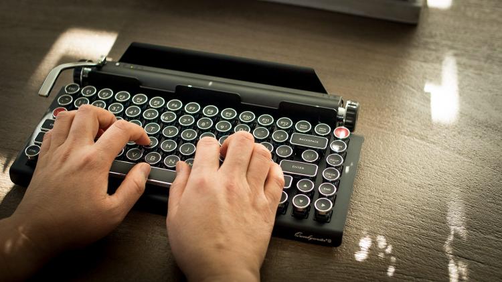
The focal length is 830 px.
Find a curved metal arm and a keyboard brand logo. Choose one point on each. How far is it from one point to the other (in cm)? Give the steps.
Curved metal arm: at (60, 69), depth ≈ 85.1 cm
Keyboard brand logo: at (312, 238), depth ≈ 74.9 cm
Offset in the image plane ≈ 29.6 cm
Depth offset = 85.1 - 74.9 = 10.2 cm
Total distance = √(offset in the image plane² + depth offset²) = √(29.6² + 10.2²) = 31.3 cm
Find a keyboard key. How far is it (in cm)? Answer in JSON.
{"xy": [308, 141], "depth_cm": 79.5}
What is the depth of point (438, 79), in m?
0.925
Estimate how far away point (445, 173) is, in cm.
81.7
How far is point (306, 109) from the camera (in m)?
0.822
